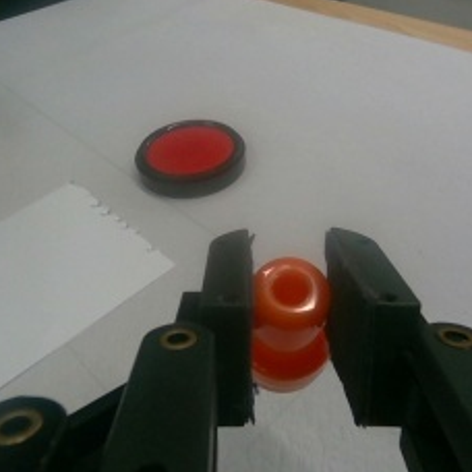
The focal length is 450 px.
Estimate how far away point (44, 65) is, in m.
0.421
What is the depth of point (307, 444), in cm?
16.4
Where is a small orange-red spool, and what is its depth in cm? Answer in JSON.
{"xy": [290, 288], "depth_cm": 9.6}
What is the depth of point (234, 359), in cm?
7.5
